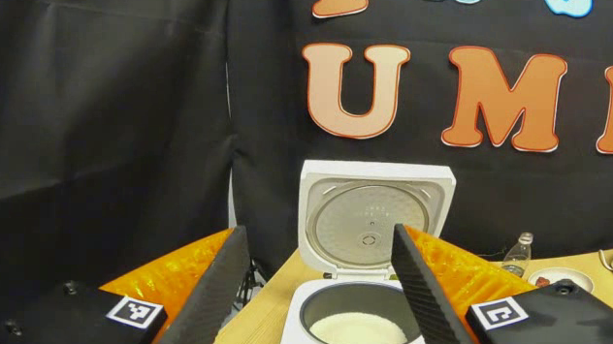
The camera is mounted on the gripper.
Need to know how much deeper the surface at column 380, row 9 is than the surface at column 368, row 314. Measure in centimeters. Leave out the unit.
=> 23.7
Estimate, in the real 3D scene, the distance from the surface at column 300, row 81 to the surface at column 250, row 215. Measure in centimeters. Leave out the unit.
=> 57.9
How far does the surface at column 170, row 21 lie from the point of view of this shot? Measure in centimeters. Leave out the unit.
=> 72.3
